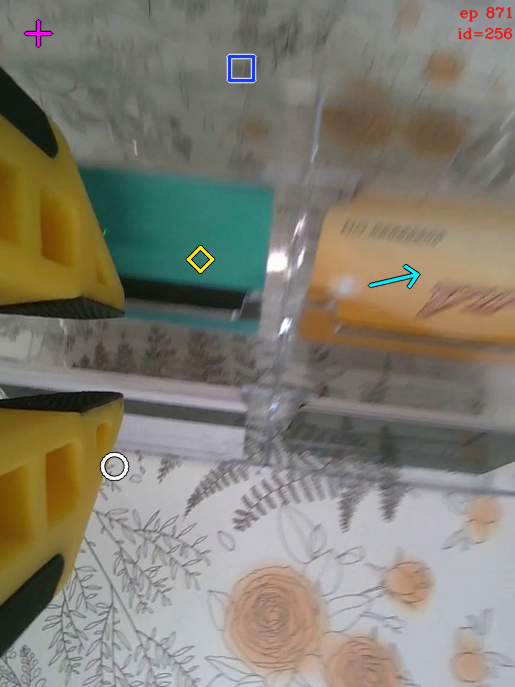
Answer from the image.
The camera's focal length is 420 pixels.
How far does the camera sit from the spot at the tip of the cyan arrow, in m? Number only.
0.113
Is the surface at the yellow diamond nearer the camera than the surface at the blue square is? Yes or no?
Yes.
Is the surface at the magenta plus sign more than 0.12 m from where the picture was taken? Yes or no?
Yes.
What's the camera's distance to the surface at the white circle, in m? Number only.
0.180
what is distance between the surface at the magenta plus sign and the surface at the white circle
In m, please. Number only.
0.226
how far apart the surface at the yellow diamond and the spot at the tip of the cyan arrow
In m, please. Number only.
0.061
